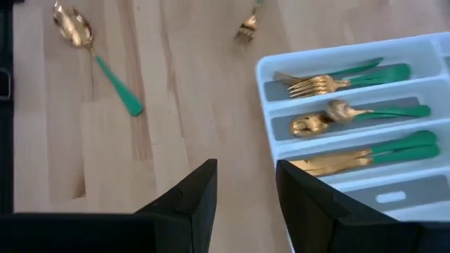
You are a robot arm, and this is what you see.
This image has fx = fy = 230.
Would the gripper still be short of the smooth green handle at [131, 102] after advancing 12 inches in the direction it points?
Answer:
nope
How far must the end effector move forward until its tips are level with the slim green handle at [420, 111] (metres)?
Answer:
0.223 metres
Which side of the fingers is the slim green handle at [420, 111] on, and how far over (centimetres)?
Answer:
27.4 centimetres right
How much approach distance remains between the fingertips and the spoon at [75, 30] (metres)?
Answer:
0.268 metres
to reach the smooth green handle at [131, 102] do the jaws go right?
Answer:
nope
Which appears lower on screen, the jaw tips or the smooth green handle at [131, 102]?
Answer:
the jaw tips
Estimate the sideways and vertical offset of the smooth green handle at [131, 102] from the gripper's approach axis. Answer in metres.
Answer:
0.147 metres left and 0.026 metres down
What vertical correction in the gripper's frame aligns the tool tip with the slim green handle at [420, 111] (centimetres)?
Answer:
3.8 centimetres down
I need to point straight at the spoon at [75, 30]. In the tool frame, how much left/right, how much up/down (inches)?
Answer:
9.2 inches left and 2.9 inches up
